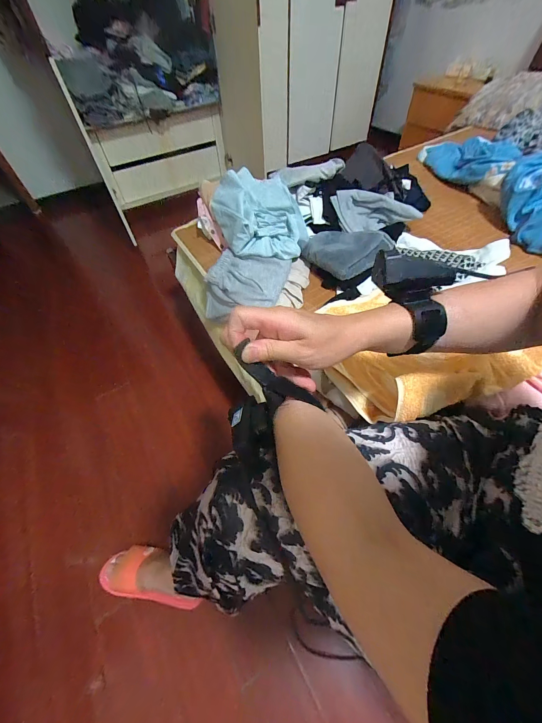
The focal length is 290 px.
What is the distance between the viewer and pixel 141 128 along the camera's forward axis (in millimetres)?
1508

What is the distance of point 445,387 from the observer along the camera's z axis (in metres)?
0.371

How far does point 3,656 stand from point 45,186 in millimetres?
2287

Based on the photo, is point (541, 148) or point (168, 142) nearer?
point (541, 148)

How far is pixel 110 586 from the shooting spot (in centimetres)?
57.7

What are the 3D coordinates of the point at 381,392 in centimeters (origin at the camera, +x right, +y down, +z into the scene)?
(17.2, 4.8, 44.4)

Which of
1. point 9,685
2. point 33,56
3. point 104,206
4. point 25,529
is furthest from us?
point 104,206

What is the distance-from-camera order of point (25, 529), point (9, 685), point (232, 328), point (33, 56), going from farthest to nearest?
point (33, 56) > point (25, 529) > point (9, 685) > point (232, 328)

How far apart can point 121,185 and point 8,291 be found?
1228mm

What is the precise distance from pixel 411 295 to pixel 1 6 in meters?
2.067

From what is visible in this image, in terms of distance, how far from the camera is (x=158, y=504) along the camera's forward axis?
3.212 ft

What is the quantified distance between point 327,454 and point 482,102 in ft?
6.615

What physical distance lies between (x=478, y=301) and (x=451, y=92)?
2.097m

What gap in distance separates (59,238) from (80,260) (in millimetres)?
183

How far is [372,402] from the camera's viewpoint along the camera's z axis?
436 millimetres

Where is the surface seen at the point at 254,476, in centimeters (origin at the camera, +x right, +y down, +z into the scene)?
(-1.6, 11.5, 28.6)

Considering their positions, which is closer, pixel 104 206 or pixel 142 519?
pixel 142 519

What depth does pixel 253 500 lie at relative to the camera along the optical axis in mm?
269

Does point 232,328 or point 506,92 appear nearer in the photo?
point 232,328

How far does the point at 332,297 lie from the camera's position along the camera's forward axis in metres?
0.710

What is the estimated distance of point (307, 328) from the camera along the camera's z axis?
259 mm

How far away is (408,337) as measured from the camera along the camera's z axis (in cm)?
29.1

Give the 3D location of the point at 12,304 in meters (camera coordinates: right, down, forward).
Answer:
(-1.941, -0.429, 2.143)
